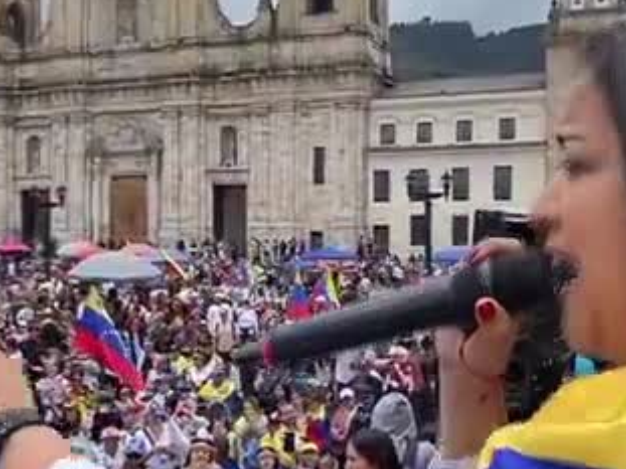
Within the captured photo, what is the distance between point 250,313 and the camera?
68.5ft

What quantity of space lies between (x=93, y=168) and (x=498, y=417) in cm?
5276

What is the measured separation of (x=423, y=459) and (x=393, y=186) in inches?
1713

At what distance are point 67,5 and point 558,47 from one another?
56.2 m

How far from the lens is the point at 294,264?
3558 centimetres

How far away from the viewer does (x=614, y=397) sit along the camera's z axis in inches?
33.3

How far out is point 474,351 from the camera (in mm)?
1519

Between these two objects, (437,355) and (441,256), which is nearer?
(437,355)

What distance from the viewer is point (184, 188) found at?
169 feet

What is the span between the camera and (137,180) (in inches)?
2074

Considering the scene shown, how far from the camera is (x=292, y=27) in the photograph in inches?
1991

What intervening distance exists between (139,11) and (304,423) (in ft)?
153

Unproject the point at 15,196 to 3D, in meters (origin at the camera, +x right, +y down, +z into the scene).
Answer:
(-14.38, -1.83, 55.02)

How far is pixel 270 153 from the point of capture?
165 feet

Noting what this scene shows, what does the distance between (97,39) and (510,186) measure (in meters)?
21.3

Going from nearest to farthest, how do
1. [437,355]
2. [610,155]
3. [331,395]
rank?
[610,155] → [437,355] → [331,395]

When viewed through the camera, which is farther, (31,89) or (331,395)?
(31,89)

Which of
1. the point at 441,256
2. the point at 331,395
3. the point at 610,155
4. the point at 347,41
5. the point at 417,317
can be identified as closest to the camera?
the point at 610,155

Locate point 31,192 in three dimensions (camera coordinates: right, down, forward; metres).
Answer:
(-13.56, -2.02, 54.83)

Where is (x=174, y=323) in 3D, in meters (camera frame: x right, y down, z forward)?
(-2.45, 1.57, 19.92)

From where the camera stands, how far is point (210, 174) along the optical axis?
51.5 m

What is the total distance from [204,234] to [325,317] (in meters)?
49.6
